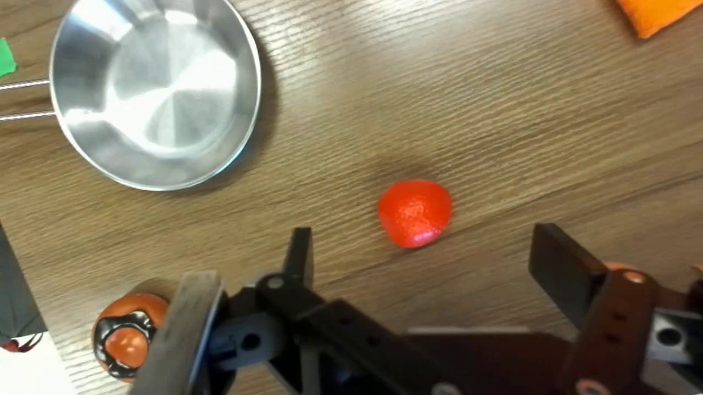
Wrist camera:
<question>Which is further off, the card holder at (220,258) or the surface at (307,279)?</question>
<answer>Not in the image</answer>
